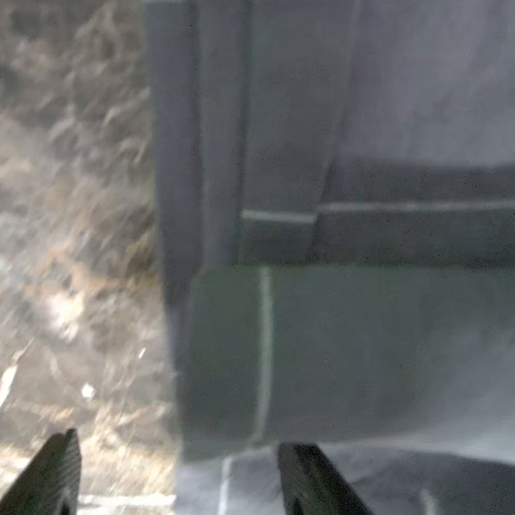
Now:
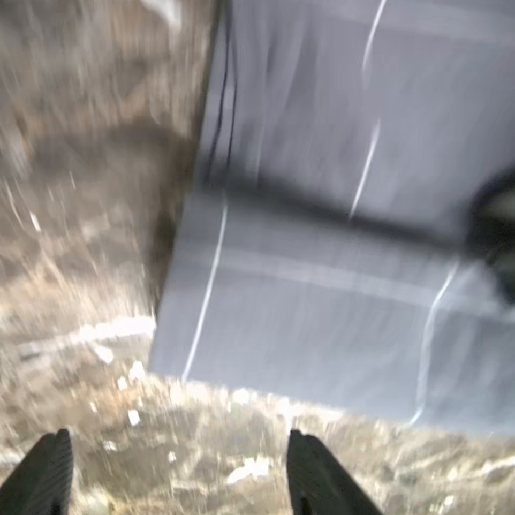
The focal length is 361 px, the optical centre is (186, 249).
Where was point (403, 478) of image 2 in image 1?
out of view
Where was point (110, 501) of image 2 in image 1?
out of view
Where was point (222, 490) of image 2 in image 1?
out of view
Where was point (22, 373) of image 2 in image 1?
hidden
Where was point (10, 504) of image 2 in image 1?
on the gripper
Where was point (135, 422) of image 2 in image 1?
out of view
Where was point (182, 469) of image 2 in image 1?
out of view
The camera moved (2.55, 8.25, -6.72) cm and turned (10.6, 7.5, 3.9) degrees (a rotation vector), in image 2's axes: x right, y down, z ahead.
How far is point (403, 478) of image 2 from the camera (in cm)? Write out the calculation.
In image 1: out of view, so can't triangulate
Depth ≈ 22.8 cm
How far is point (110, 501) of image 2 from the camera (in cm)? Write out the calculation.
In image 1: out of view, so can't triangulate
Depth ≈ 23.2 cm
